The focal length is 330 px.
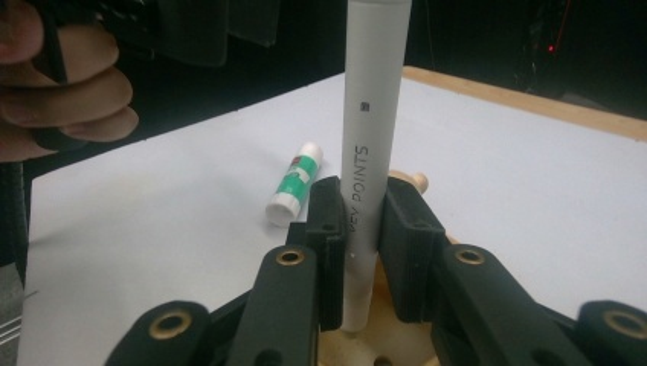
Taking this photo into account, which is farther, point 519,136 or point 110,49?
point 519,136

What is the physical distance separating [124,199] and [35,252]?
0.077 m

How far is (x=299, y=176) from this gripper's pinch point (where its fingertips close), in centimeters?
18.0

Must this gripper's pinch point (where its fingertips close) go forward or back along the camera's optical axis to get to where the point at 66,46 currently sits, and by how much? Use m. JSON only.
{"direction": "forward", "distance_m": 0.028}

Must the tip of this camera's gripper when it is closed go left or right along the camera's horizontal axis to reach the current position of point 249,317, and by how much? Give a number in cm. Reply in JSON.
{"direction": "left", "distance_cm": 2.0}

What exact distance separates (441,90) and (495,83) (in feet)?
3.866

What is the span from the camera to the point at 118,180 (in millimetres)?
343

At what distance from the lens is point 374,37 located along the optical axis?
5.9 centimetres

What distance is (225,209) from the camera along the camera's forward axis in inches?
11.44

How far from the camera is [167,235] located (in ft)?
0.883

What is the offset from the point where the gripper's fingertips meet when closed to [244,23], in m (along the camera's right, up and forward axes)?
(-0.041, 0.072, 0.024)

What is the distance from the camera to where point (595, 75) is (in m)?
1.601

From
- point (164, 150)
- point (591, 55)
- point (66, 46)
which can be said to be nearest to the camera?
point (66, 46)

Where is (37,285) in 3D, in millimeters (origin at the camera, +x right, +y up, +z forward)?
(-204, -74, 235)

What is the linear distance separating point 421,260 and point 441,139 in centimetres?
30.9

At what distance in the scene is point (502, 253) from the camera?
224mm

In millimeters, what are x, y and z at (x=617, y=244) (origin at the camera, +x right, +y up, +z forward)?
(198, -42, 222)

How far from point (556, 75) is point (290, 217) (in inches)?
83.00

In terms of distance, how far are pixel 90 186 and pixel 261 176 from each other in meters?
0.177

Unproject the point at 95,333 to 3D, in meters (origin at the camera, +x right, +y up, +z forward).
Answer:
(-0.140, -0.092, 0.201)

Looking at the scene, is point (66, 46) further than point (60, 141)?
No

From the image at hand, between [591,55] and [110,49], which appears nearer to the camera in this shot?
[110,49]

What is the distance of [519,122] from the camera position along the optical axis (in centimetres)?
37.3

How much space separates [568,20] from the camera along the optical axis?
167.8 cm

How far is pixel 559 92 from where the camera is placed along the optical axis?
182.9cm

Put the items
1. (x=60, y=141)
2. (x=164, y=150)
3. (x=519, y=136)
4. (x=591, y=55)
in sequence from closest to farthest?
(x=60, y=141)
(x=519, y=136)
(x=164, y=150)
(x=591, y=55)

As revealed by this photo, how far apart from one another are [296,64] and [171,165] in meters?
0.974
